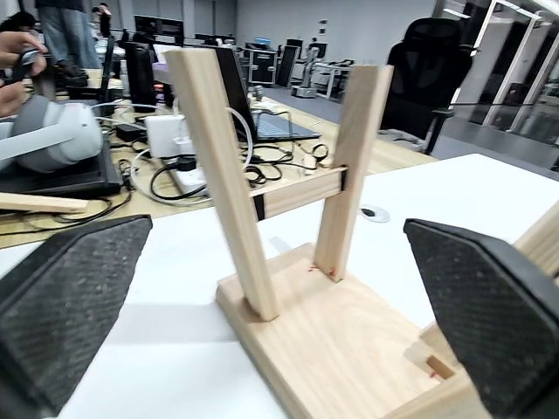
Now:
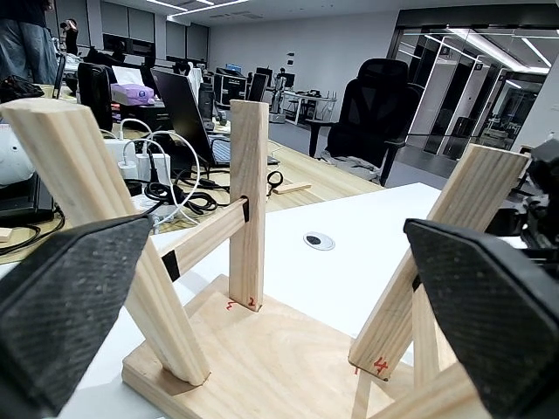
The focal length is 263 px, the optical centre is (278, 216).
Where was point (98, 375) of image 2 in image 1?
[188, 330]
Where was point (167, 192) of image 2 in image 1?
hidden
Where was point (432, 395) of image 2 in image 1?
hidden
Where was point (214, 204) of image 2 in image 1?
[263, 178]
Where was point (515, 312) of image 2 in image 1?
on the gripper
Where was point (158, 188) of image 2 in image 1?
hidden
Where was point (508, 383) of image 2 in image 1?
on the gripper
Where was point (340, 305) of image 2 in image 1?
[405, 277]
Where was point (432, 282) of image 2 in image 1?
on the gripper
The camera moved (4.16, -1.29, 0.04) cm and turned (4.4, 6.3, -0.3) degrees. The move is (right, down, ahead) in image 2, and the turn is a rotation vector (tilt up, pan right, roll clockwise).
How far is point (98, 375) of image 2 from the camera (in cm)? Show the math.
Match in image 1: (188, 330)
Lens distortion: small
With the camera's turn undone = (188, 330) rotated by (-4.4, -6.3, 0.3) degrees = (149, 360)
Parallax in x = 149 - 98 = 51 px
Pixels from centre = 149 - 278 = -129 px
Depth = (focal length · move right - pixels from centre · move ahead) / parallax = (263 · 4.16 - (-129) · 0.04) / 51 = (1094.08 - (-5.16)) / 51 = 1099.24 / 51 = 21.6 cm
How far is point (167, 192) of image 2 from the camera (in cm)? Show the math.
Match in image 1: hidden, so can't triangulate
Estimated depth ≈ 46.6 cm
